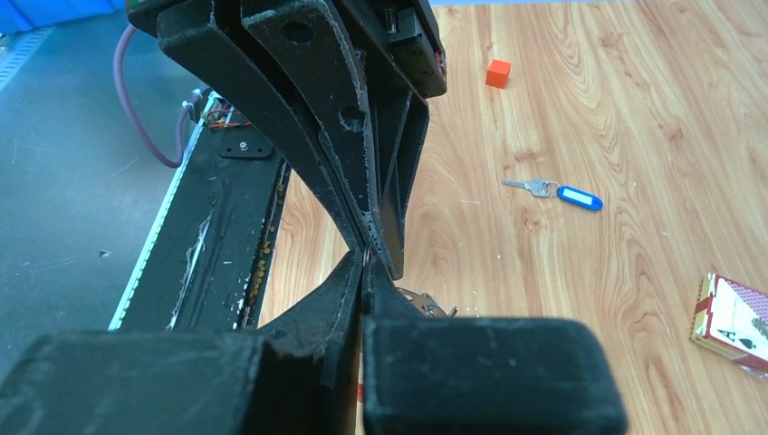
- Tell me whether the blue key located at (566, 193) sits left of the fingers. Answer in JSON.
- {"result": false}
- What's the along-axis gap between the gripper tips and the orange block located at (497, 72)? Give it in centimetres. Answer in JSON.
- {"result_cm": 39.1}
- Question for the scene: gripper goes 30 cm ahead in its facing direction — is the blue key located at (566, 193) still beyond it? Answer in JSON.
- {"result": false}
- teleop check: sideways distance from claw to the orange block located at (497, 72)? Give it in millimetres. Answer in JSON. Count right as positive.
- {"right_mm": 160}
